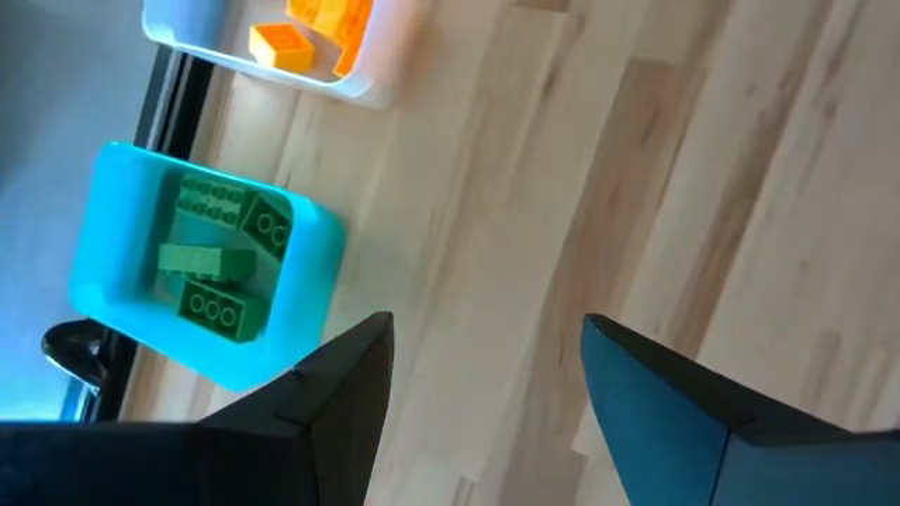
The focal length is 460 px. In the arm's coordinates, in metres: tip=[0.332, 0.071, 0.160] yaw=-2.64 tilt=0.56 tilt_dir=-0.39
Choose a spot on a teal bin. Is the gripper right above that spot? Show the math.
Teal bin: pixel (211, 267)
Spot straight below the gripper: (577, 309)
Error right in the image: about -0.258 m
Error up in the image: about 0.029 m
Image right, in the arm's axes = (cos(yaw), sin(yaw)) = (cos(-2.64), sin(-2.64)) = (-0.877, -0.481)
Image up, in the arm's axes = (-sin(yaw), cos(yaw)) = (0.481, -0.877)
Move = error right * image right + error up * image up = -0.258 * (-0.877, -0.481) + 0.029 * (0.481, -0.877) = (0.240, 0.099) m
Goal = tip + move = (0.332, 0.071) + (0.240, 0.099) = (0.572, 0.170) m
Length of the move = sqrt(0.240^2 + 0.099^2) = 0.260 m
Lined up (within 0.02 m)? 0.260 >= 0.02, so no
